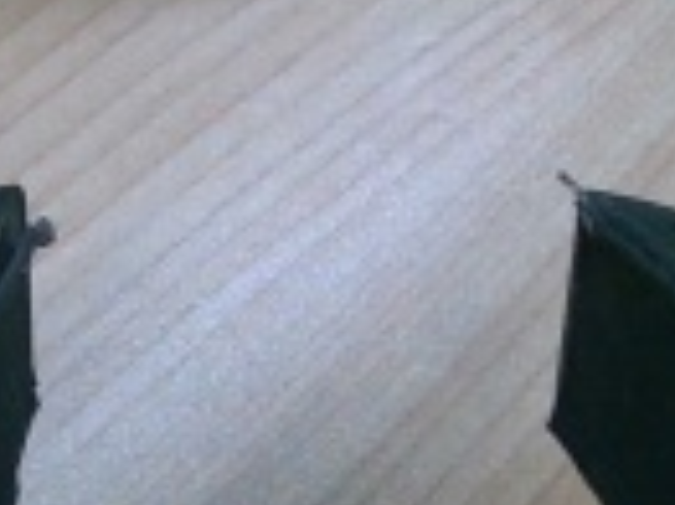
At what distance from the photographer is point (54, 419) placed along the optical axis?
0.132 meters

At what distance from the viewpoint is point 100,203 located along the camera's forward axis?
0.149m

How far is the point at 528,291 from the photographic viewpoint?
0.145m

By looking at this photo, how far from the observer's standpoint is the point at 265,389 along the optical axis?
136 millimetres

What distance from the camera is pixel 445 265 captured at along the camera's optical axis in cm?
14.7

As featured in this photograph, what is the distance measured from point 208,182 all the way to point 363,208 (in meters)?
0.021

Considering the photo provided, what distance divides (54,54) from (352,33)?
0.045 metres

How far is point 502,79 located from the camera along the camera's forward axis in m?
0.164

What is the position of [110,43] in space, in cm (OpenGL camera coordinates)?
(-3.4, 3.2, -16.4)

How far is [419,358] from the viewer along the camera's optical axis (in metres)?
0.139

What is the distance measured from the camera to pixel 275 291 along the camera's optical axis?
0.143 m

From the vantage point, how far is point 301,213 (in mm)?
150

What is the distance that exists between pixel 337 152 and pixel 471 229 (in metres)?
0.021

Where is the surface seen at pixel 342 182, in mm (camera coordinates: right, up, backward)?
(0, 10, -153)

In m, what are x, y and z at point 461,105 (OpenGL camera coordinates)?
(0.017, 0.021, -0.161)

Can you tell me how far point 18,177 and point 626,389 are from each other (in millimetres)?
92
